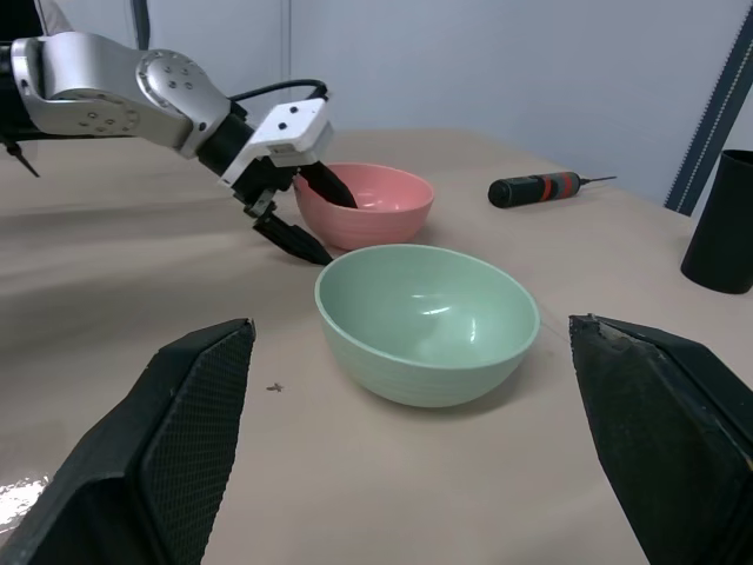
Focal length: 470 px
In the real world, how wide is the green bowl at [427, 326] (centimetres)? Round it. 12
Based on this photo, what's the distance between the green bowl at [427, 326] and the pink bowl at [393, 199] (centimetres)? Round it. 20
